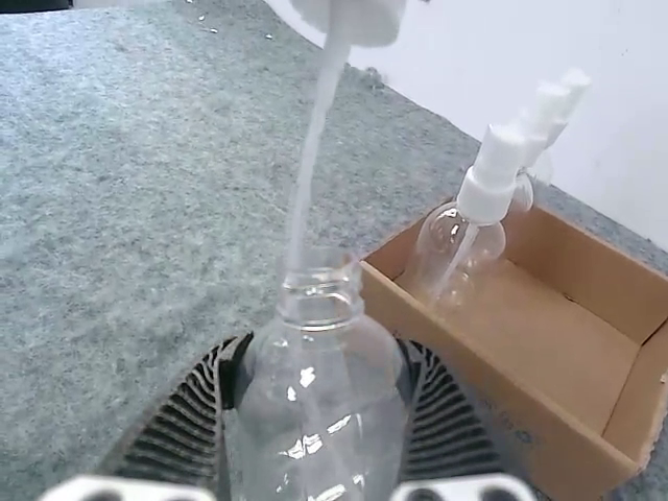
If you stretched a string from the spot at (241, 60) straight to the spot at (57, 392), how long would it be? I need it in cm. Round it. 39cm.
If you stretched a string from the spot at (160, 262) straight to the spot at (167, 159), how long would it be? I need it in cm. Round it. 11cm.
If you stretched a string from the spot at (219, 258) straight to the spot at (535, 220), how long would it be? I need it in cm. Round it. 22cm.
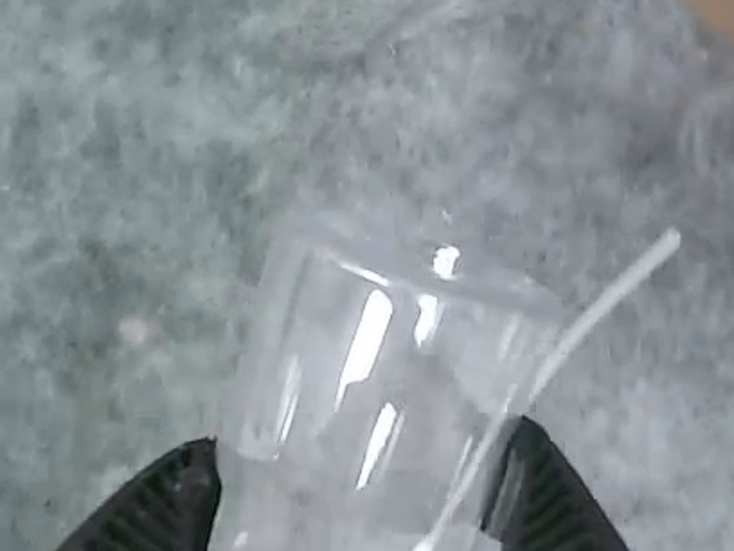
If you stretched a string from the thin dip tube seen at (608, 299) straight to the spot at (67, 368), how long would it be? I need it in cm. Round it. 13cm.
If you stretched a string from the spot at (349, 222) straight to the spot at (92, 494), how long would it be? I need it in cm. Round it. 9cm.
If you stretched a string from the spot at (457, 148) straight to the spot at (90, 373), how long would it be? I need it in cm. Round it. 10cm.
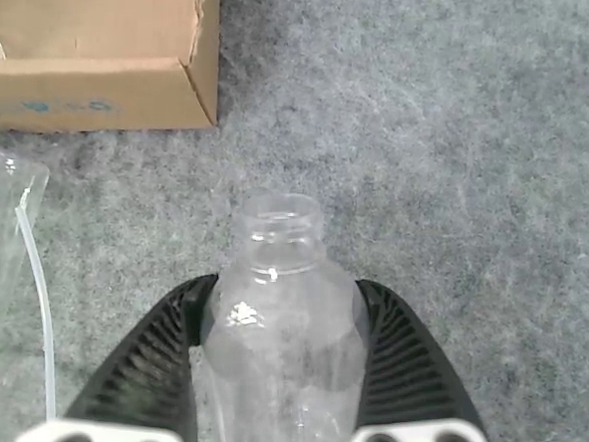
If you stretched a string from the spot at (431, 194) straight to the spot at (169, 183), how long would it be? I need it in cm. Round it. 11cm.
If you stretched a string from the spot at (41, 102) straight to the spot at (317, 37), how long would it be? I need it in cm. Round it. 11cm.
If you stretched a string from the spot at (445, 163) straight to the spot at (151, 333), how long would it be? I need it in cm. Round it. 13cm.
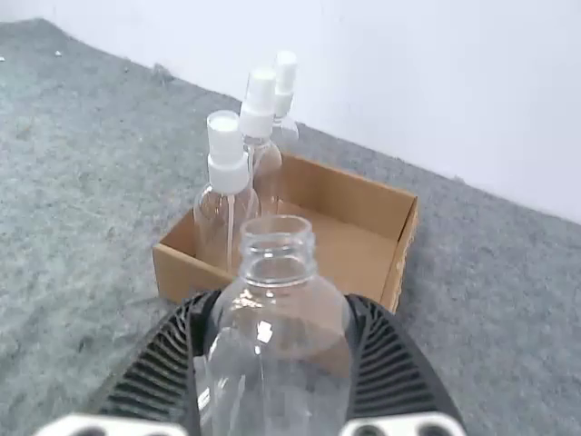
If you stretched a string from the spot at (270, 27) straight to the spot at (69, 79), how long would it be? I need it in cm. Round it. 26cm.
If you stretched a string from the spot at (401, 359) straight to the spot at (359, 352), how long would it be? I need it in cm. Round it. 1cm.
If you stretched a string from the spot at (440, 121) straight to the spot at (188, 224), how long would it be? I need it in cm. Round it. 31cm.
